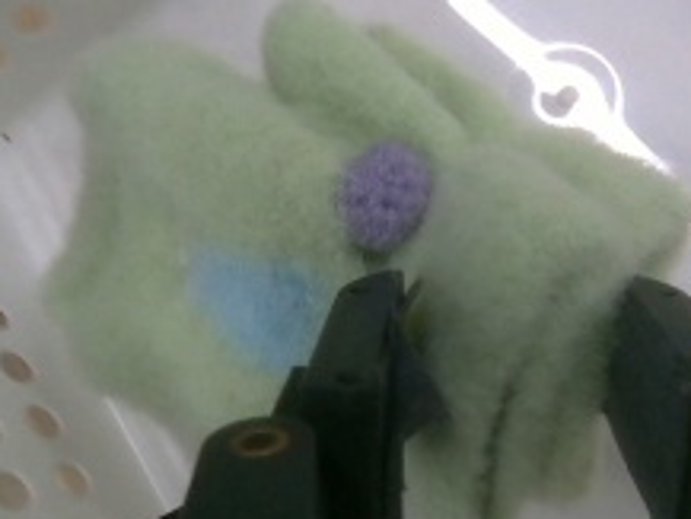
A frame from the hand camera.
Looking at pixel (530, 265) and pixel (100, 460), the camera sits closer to pixel (530, 265).
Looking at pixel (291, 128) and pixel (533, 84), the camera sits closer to pixel (291, 128).
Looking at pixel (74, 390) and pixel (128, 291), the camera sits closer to pixel (128, 291).
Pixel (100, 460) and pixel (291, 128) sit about 11 centimeters from each other.
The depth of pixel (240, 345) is 10 centimeters.
